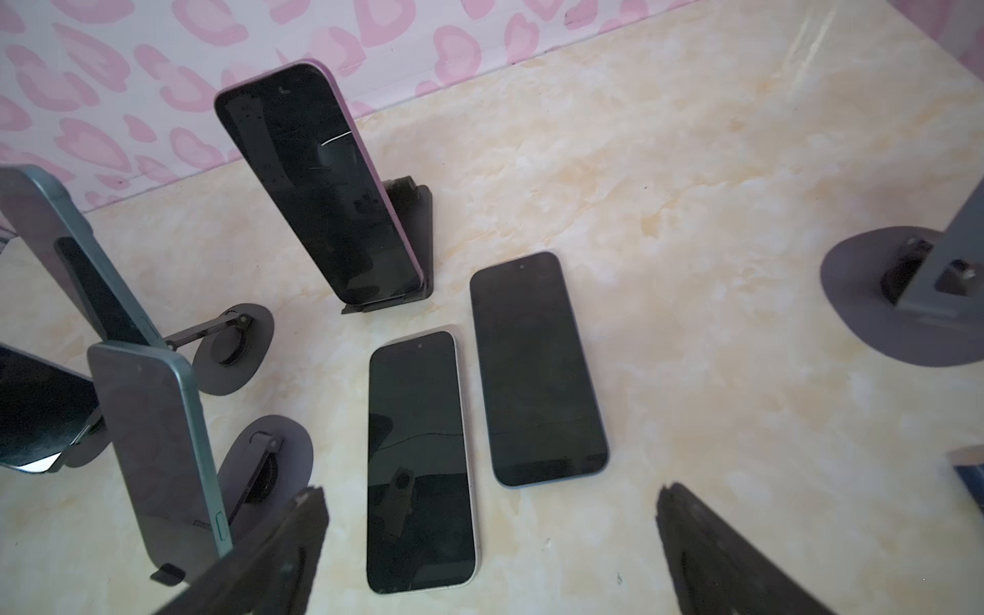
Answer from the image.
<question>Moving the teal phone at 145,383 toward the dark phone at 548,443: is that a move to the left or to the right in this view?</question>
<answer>Right.</answer>
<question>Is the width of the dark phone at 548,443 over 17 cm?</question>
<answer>No.</answer>
